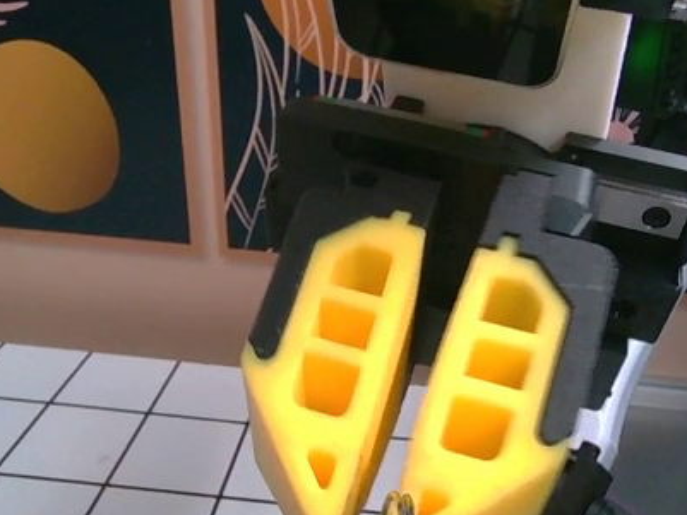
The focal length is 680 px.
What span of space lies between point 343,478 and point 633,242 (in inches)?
3.50

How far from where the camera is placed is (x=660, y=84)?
0.765 feet

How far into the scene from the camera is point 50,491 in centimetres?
57.7

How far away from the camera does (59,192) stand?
0.78 meters

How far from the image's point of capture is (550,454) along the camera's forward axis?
4.20 inches

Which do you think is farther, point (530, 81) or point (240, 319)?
point (240, 319)

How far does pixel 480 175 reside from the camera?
0.461ft

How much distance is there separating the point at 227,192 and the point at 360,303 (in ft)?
2.10

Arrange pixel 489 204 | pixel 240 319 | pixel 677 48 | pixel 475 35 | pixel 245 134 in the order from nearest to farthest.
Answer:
pixel 475 35
pixel 489 204
pixel 677 48
pixel 245 134
pixel 240 319

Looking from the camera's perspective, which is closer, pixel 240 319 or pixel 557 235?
pixel 557 235

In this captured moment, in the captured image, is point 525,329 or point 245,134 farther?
point 245,134

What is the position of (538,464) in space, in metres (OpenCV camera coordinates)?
(0.032, 0.034, 0.106)

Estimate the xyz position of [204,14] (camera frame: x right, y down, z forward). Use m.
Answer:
(-0.130, -0.229, 0.674)

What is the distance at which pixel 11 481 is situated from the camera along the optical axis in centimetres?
58.7

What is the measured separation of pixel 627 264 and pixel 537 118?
0.04 metres

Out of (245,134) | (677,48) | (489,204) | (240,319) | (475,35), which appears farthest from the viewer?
(240,319)

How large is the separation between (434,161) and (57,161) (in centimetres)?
70.4

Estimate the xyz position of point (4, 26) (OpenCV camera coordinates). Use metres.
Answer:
(-0.330, -0.225, 0.709)

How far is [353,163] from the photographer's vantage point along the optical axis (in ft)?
0.49

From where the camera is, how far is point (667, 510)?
0.56 metres

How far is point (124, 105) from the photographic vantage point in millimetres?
724

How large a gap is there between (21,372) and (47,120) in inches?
10.45

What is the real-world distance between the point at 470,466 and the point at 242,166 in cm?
65.2
